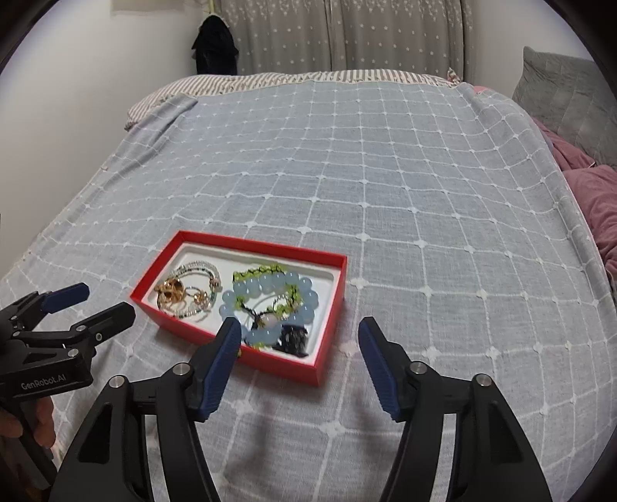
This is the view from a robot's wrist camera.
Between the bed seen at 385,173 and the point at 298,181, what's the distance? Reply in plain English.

Measured in 3D, the distance from the bed seen at 385,173 to the point at 298,181 is 16.4 cm.

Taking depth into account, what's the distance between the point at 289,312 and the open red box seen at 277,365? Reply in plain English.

The 3D distance between the point at 289,312 and the open red box seen at 277,365 comes to 4.5 cm.

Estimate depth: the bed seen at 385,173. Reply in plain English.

The range from the camera to the bed seen at 385,173 is 39.9 cm.

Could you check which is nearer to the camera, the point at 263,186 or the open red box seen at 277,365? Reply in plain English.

For the point at 263,186 versus the open red box seen at 277,365, closer to the camera is the open red box seen at 277,365.

